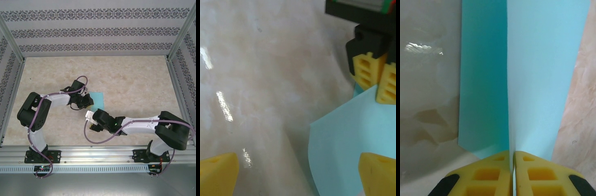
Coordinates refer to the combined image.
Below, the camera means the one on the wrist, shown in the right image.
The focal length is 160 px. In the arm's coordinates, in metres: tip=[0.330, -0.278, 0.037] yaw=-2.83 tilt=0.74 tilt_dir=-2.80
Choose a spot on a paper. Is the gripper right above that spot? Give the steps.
Paper: pixel (544, 69)
Spot straight below the gripper: (493, 140)
Gap right in the image ≈ 0.047 m
Gap up in the image ≈ 0.041 m
Image right, in the arm's axes = (cos(yaw), sin(yaw)) = (cos(-2.83), sin(-2.83)) = (-0.952, -0.307)
Image up, in the arm's axes = (-sin(yaw), cos(yaw)) = (0.307, -0.952)
Move = gap right * image right + gap up * image up = 0.047 * (-0.952, -0.307) + 0.041 * (0.307, -0.952) = (-0.032, -0.053) m
Goal = tip + move = (0.330, -0.278) + (-0.032, -0.053) = (0.298, -0.331) m
Distance to move = sqrt((-0.032)^2 + (-0.053)^2) = 0.062 m
Lined up (within 0.02 m)? 0.062 >= 0.02, so no
